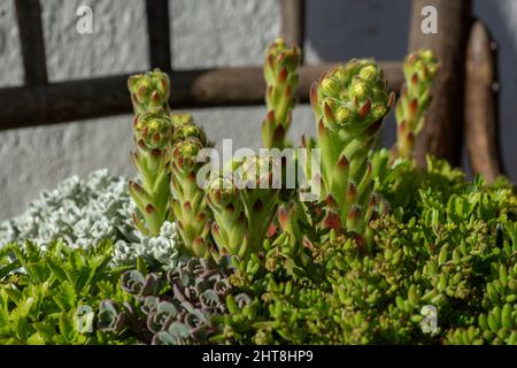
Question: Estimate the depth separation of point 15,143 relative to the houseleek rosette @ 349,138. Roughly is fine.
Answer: by 0.53 metres

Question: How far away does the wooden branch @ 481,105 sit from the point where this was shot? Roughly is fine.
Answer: 0.97 metres or so.

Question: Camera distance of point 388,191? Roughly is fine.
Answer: About 0.71 metres.

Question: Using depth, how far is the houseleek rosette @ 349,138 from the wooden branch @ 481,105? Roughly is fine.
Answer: The distance is about 0.40 metres.

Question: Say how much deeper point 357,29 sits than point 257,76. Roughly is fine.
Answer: Roughly 0.19 metres farther from the camera.

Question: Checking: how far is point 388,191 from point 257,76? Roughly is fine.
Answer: Just about 0.29 metres.

